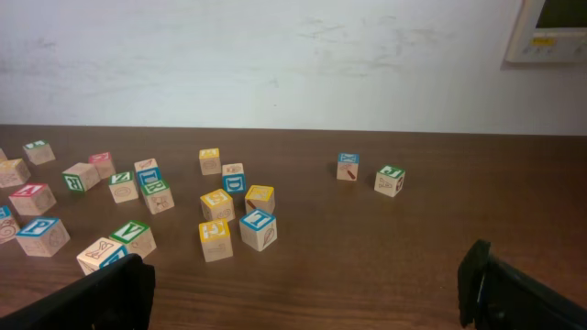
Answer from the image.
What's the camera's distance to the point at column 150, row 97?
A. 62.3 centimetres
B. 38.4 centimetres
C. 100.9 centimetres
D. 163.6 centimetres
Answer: A. 62.3 centimetres
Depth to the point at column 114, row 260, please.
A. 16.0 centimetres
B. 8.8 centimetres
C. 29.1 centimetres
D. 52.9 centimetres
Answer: C. 29.1 centimetres
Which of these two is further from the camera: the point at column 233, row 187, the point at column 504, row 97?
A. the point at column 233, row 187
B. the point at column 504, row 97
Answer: B. the point at column 504, row 97
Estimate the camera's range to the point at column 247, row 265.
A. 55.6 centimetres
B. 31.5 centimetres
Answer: B. 31.5 centimetres
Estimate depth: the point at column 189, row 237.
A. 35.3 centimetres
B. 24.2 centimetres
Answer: A. 35.3 centimetres
